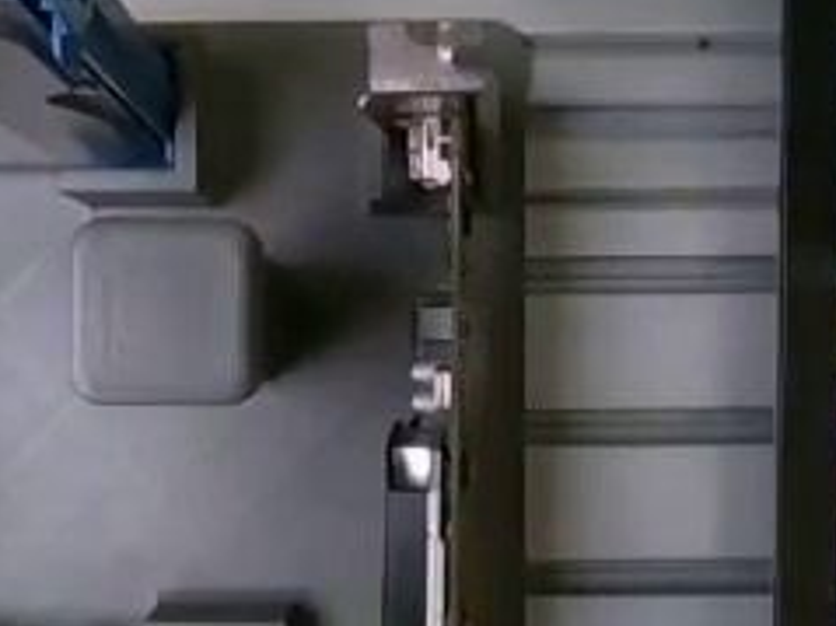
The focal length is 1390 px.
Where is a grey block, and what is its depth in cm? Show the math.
Position in the image: (166, 292)
Edges: (71, 311), (260, 311)
Size in the image = 260 - 71 = 189 px
Actual size ≈ 2.9 cm
Distance from the camera = focal length × actual size / size in the image = 1390 × 2.9 / 189 = 21.3 cm
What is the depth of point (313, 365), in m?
0.352
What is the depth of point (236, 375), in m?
0.215
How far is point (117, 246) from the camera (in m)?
0.214
